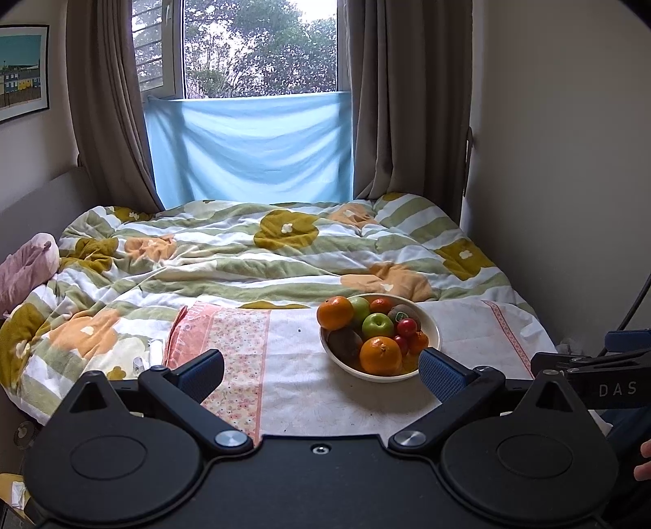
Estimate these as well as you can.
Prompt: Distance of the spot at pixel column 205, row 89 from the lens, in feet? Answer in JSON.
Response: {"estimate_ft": 4.4}

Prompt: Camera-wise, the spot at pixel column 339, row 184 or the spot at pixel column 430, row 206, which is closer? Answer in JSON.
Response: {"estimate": "spot at pixel column 430, row 206"}

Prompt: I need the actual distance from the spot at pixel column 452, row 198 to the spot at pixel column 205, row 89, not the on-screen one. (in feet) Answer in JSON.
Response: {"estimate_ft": 4.9}

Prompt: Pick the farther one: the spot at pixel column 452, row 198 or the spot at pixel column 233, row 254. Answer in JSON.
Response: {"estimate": "spot at pixel column 452, row 198"}

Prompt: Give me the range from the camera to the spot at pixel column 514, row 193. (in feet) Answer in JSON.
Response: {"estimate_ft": 3.5}

